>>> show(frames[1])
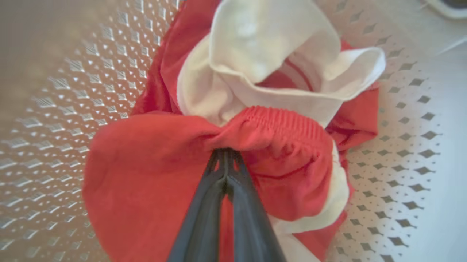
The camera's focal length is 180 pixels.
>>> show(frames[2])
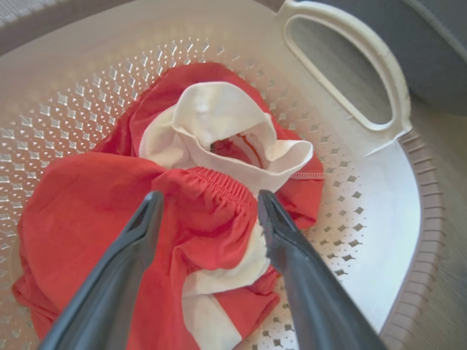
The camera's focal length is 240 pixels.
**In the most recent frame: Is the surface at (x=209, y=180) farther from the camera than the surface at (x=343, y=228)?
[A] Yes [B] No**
B

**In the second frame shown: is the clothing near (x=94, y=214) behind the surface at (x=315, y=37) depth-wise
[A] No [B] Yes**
A

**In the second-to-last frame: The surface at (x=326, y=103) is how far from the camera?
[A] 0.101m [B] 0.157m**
A

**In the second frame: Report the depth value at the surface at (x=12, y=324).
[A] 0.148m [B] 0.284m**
A

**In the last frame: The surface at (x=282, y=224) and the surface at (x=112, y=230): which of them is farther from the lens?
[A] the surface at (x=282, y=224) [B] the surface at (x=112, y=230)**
B

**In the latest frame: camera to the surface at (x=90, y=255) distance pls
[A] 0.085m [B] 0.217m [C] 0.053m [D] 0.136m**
D

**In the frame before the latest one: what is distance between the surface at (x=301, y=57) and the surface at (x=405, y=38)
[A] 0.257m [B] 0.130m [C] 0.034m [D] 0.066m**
D

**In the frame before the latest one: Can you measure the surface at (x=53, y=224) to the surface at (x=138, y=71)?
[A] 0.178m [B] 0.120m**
B

